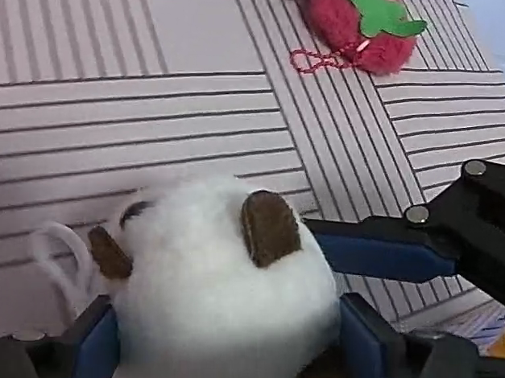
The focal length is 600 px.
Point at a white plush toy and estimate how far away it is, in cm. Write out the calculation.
Pixel: (222, 289)
Edge pixels: (120, 334), (337, 300)
Span in the image = sqrt((337 - 120)^2 + (334 - 300)^2) = 220 px
Real span ≈ 5.5 cm
Depth = focal length * real span / span in the image = 600 * 5.5 / 220 = 15.0 cm
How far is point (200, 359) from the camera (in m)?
0.135
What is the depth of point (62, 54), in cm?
25.6
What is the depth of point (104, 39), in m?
0.269
